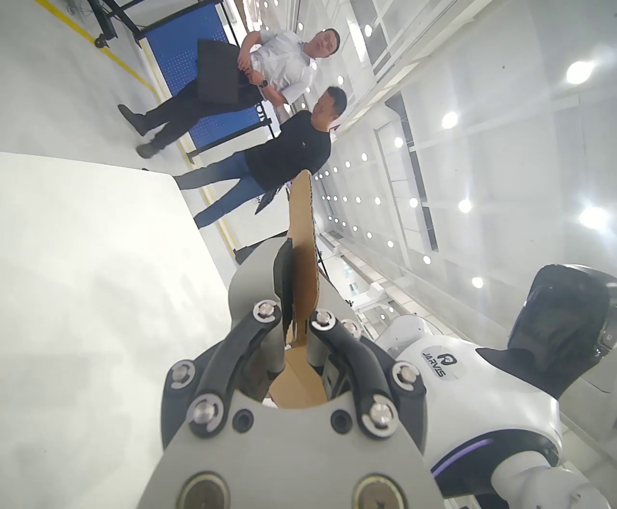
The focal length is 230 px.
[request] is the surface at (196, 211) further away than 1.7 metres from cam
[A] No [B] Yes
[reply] [B]
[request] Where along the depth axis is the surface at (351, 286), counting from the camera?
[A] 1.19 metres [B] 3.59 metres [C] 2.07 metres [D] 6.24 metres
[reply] [D]
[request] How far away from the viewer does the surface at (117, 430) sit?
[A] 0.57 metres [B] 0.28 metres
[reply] [B]
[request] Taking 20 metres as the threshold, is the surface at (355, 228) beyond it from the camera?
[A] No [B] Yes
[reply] [A]
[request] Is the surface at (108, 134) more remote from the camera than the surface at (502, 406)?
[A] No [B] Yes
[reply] [B]
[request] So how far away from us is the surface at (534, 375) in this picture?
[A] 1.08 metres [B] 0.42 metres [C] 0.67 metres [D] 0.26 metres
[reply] [B]
